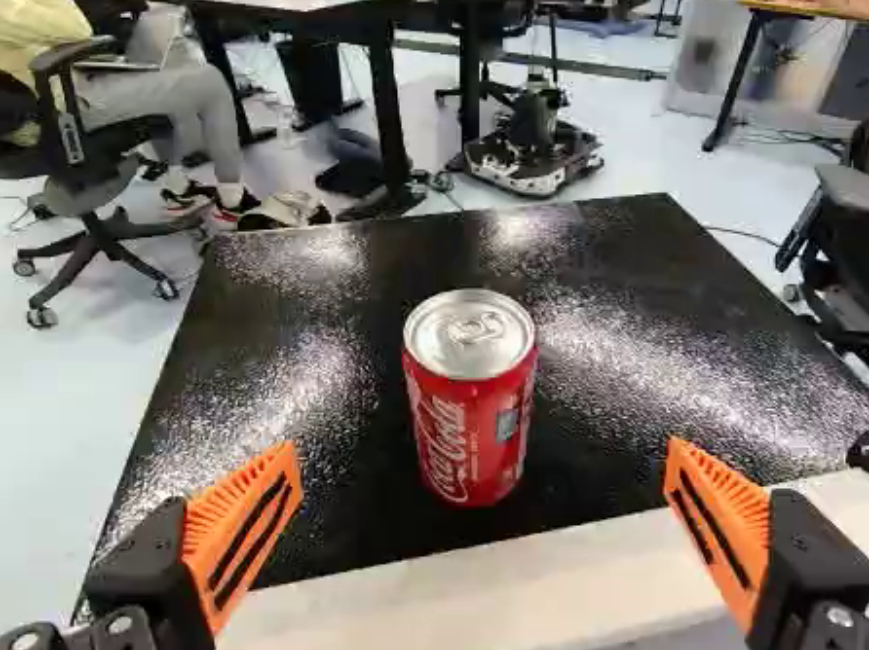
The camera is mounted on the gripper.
### For the red soda can, is its width over 4 cm?
yes

### Camera distance of the desk?
139.7 cm

### What's nearer the camera in this picture, the black top panel or the red soda can?
the red soda can

### If you stretched a string from the black top panel straight to the red soda can, how long would it be?
21.5 cm

